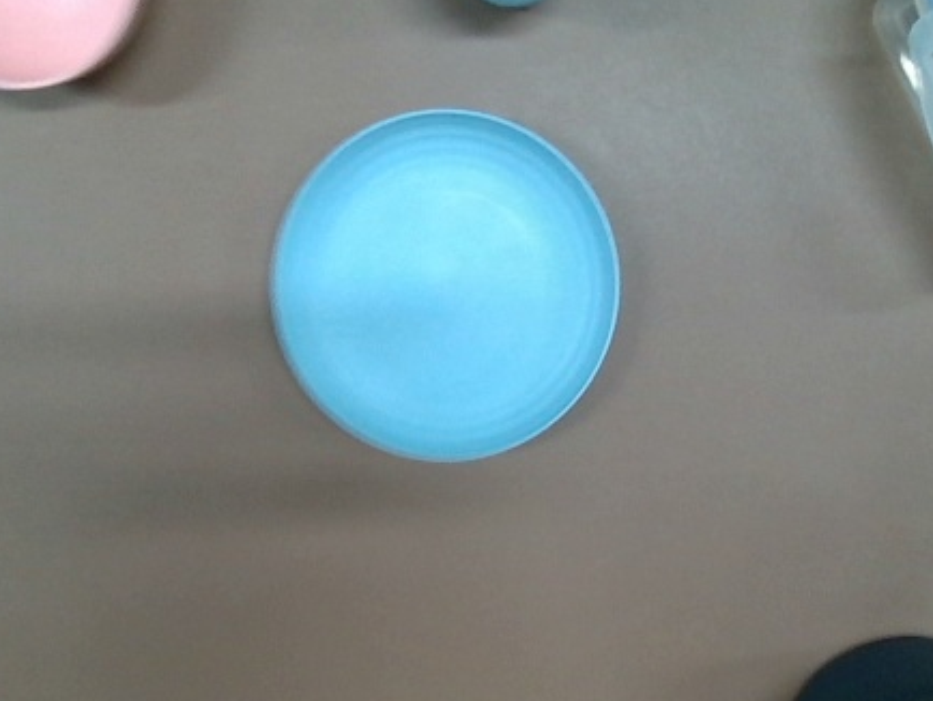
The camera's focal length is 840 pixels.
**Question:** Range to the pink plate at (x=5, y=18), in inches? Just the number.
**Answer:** 18.0

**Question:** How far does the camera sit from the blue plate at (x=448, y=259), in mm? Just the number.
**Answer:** 497

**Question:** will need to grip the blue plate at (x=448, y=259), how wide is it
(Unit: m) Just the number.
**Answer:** 0.205

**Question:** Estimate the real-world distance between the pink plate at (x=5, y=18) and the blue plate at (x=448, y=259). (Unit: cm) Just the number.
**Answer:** 27.8

